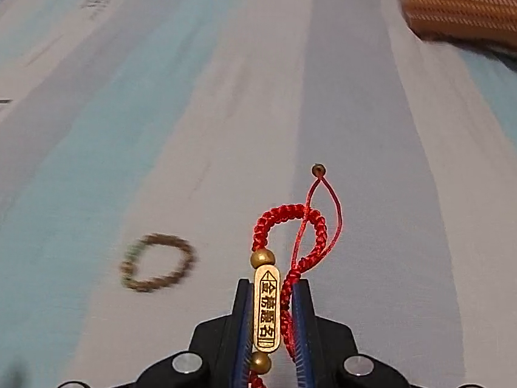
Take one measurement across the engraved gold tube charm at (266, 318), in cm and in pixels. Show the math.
Physical span ≈ 2.9 cm
Opposite edges: (266, 264), (266, 353)
Span in pixels = 353 - 264 = 89 px
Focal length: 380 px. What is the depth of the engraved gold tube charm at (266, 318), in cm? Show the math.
Depth = focal length · physical span / span in pixels = 380 · 2.9 / 89 = 12.4 cm
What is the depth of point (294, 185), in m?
0.362
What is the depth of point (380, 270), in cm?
29.6
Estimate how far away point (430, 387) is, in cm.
22.9
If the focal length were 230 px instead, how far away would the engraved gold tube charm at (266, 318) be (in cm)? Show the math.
Depth = focal length · physical span / span in pixels = 230 · 2.9 / 89 = 7.5 cm
